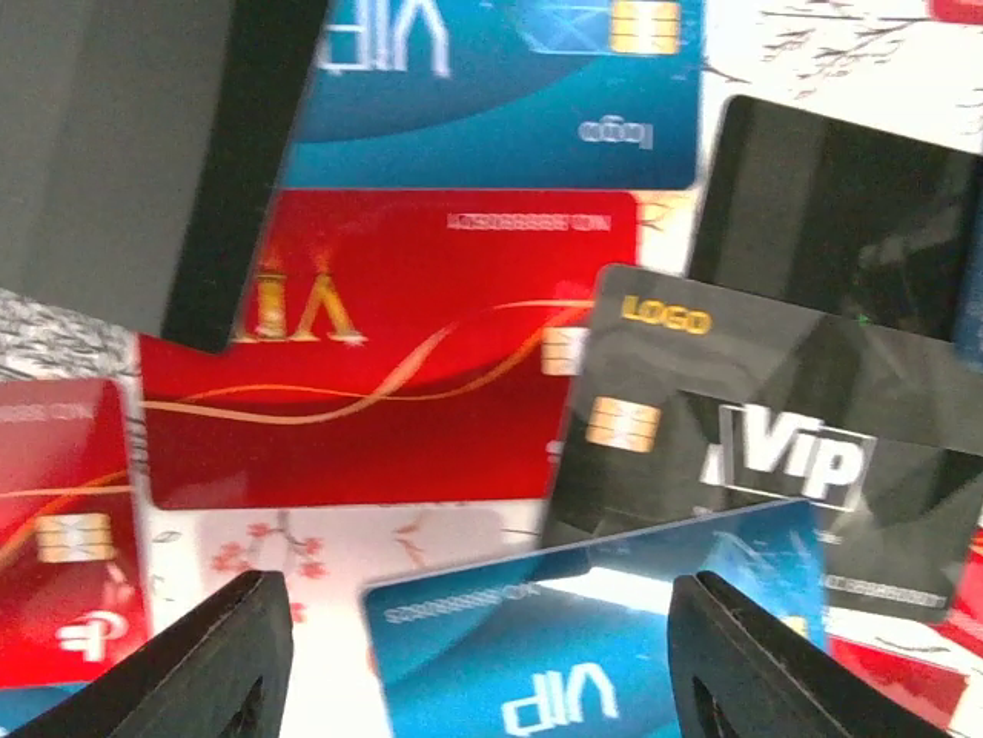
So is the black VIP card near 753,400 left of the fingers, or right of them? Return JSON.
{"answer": "right"}
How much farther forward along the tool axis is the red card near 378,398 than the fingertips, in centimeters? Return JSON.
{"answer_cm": 3.0}
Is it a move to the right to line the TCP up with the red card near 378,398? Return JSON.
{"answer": false}
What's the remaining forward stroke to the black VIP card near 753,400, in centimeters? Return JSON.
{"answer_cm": 3.6}
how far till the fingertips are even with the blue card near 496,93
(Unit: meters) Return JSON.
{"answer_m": 0.047}
